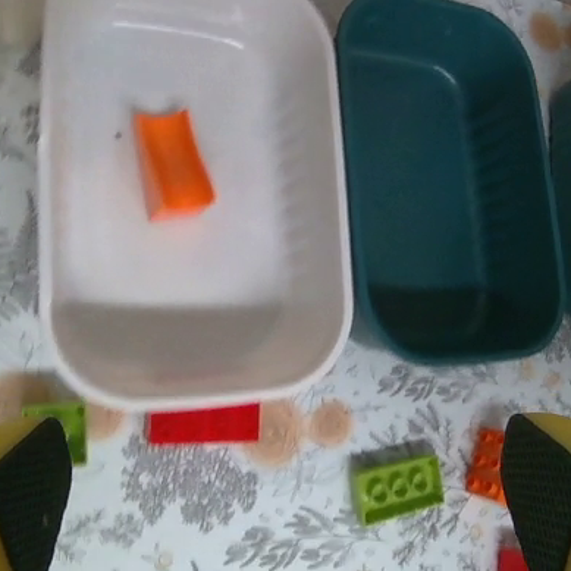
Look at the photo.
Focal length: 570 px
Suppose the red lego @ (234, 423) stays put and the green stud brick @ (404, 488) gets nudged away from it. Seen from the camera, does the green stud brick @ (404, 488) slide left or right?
right
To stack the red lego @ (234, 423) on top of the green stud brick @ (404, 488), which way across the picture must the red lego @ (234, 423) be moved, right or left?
right
